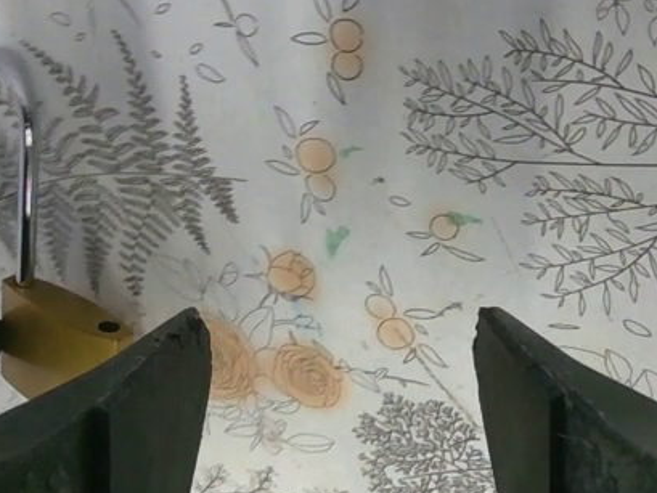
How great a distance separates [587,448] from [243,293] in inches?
6.82

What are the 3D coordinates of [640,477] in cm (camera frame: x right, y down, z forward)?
(3.0, 2.2, 6.5)

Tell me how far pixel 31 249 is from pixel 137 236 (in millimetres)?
52

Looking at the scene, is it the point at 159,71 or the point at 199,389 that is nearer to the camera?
the point at 199,389

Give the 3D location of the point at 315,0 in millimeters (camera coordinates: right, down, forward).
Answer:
(-3, -66, 184)

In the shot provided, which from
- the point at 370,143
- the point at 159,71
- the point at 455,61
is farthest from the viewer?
the point at 159,71

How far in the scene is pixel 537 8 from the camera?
0.523 ft

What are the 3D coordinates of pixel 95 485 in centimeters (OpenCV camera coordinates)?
(-2.8, 2.9, 8.4)

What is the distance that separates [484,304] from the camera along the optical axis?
19.9 centimetres

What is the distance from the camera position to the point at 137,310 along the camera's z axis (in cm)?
27.3

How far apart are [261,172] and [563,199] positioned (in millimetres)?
91

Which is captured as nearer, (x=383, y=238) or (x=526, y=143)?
(x=526, y=143)

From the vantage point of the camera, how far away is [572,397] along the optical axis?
93 mm

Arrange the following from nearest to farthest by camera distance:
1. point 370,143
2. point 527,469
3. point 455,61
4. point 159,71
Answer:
point 527,469
point 455,61
point 370,143
point 159,71

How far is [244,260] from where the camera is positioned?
236mm

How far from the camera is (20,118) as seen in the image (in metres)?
0.257

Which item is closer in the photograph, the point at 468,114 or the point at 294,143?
the point at 468,114

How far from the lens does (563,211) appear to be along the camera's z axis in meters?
0.177

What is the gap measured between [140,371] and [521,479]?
0.203 feet

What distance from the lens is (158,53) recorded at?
0.216 meters

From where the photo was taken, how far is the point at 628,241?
172mm

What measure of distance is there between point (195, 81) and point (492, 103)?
0.093 meters

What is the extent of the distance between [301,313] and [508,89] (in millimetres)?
103
